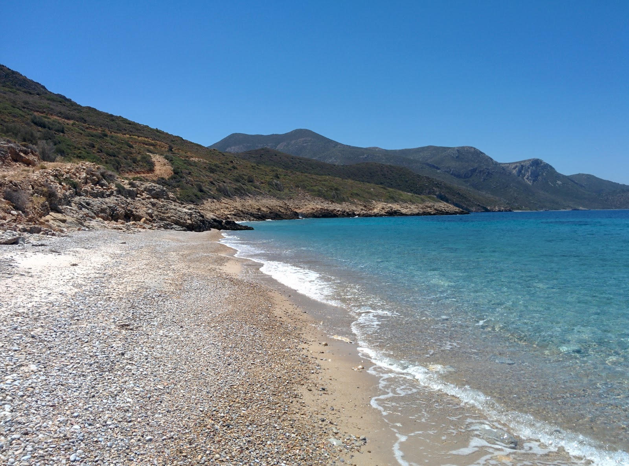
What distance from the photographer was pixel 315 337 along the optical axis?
8.49 metres

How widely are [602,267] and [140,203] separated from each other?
3179cm

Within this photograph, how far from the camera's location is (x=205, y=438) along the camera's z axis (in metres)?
4.12

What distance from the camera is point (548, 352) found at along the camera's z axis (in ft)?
25.8

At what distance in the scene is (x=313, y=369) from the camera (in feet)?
21.7

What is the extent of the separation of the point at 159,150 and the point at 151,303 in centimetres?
6220

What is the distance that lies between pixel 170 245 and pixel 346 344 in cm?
1623

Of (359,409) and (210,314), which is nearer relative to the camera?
(359,409)

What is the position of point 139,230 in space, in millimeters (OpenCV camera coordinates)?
(-12579, -184, 27906)

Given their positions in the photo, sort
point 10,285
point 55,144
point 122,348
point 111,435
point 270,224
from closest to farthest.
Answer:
point 111,435 → point 122,348 → point 10,285 → point 55,144 → point 270,224

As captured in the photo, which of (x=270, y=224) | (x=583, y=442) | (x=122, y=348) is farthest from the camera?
(x=270, y=224)

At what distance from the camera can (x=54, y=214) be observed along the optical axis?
22234 mm

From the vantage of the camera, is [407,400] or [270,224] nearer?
[407,400]

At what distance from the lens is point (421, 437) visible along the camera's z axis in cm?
483

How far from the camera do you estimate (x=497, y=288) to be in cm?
1376

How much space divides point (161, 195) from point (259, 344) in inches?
1300

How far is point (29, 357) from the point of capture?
5.23 metres

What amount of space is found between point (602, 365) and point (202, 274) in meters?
11.7

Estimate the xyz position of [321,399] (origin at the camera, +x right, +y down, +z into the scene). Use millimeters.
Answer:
(104, 2385, 5578)

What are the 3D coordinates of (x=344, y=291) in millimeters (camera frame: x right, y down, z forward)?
(1028, 1983, 13109)

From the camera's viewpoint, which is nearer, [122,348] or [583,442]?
[583,442]

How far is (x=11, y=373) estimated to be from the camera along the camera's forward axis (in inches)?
185

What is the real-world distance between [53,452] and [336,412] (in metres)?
3.22
